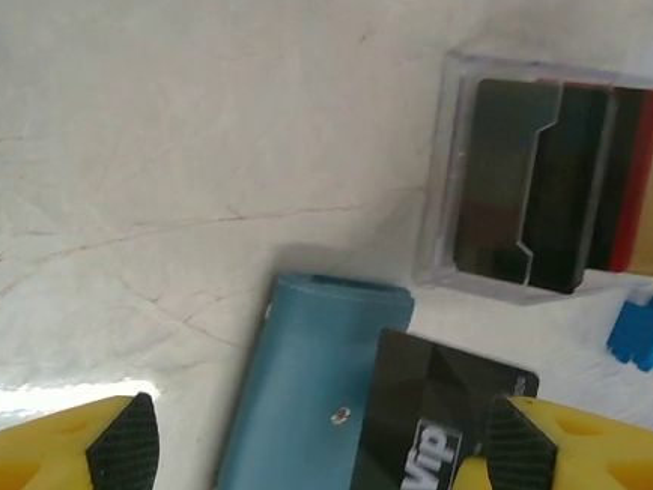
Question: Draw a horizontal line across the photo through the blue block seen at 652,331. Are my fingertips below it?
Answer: yes

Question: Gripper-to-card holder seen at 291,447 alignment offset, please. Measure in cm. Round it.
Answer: 1 centimetre to the left; 11 centimetres down

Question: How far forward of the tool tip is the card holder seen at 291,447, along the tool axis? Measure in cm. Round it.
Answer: 9 centimetres

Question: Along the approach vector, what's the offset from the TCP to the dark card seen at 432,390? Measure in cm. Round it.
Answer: 8 centimetres

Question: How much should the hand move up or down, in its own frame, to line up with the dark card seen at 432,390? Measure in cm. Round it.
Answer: 7 centimetres down

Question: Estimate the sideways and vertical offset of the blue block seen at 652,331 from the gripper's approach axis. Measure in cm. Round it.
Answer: 25 centimetres to the right, 21 centimetres down

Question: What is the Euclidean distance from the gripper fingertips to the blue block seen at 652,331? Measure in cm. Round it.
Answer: 43 centimetres

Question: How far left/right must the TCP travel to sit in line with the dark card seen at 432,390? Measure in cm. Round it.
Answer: 4 centimetres to the right

